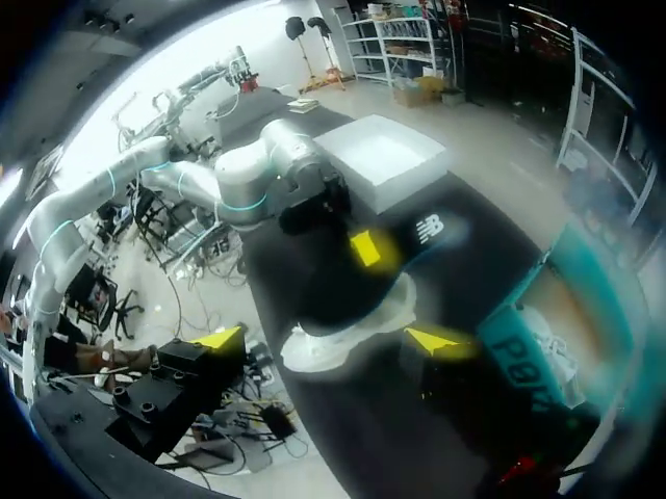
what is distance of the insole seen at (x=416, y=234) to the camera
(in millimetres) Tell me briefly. Somewhere near 276 mm.
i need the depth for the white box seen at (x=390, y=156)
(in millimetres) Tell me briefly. Roughly 551 mm from the viewpoint.
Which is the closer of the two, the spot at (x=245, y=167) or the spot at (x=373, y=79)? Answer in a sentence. The spot at (x=245, y=167) is nearer the lens.
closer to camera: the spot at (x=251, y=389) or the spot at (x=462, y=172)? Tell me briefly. Going with the spot at (x=251, y=389).
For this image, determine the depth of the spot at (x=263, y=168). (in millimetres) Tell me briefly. Estimated at 379 mm.
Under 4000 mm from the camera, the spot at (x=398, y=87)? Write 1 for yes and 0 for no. 1
